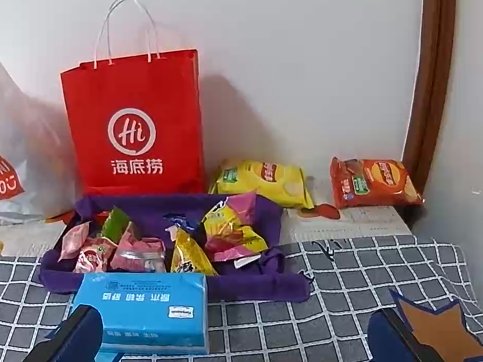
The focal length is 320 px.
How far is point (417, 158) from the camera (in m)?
0.63
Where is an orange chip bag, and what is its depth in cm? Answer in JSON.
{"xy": [360, 181], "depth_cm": 59.1}
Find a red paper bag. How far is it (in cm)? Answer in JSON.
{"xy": [132, 108], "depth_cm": 46.8}
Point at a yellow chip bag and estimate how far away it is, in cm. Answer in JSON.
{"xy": [187, 259], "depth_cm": 41.3}
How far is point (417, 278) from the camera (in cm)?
42.8
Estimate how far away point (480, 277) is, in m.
0.45
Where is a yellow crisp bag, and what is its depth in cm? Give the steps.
Location: (280, 184)
Opposite edges: (218, 174), (306, 189)
Size in the image = √((306 - 218)² + (189 - 174)²) = 89 px
Real size ≈ 16.3 cm
Depth = focal length · real size / size in the image = 320 · 16.3 / 89 = 58.6 cm
